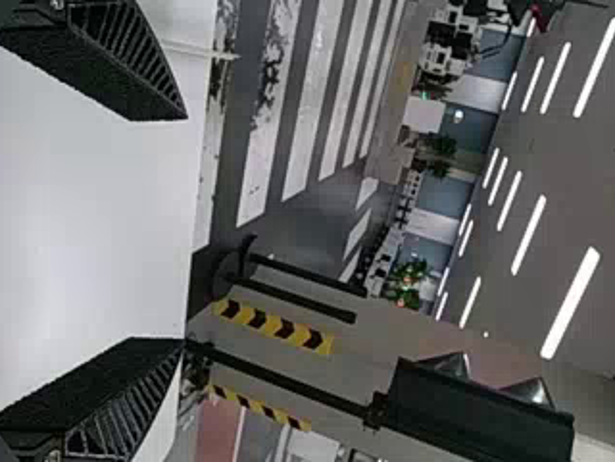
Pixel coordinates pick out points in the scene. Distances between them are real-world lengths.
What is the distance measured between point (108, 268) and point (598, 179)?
4832mm

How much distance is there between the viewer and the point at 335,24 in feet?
10.691

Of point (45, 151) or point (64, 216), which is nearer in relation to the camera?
point (45, 151)

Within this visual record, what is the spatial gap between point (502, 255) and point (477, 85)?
8579mm

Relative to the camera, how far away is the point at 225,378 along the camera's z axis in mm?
2850

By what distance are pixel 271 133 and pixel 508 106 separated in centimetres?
1171.3

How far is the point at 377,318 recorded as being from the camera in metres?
2.964

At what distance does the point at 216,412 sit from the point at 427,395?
206.8 cm

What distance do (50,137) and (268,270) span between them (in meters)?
2.949

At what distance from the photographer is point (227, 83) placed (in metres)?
2.071

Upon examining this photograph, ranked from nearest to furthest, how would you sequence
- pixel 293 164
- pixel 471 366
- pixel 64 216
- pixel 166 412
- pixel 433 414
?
pixel 64 216
pixel 166 412
pixel 433 414
pixel 471 366
pixel 293 164

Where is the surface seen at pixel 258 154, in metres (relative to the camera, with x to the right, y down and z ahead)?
(-0.306, -0.484, 2.680)

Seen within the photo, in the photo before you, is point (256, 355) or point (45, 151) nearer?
point (45, 151)

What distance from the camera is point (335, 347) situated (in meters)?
2.585

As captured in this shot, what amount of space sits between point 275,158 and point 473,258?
322.76 inches

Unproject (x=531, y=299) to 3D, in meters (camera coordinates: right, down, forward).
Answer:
(2.805, 0.857, 5.027)

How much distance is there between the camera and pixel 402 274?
11081mm

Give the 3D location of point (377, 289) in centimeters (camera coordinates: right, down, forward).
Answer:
(165.9, 137.8, 970.6)

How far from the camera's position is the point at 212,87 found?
194.9cm

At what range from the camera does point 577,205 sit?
14.602ft

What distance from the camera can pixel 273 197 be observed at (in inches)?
124.30

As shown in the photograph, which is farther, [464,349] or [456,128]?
[456,128]

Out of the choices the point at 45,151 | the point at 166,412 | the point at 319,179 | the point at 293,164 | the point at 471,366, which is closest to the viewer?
the point at 45,151
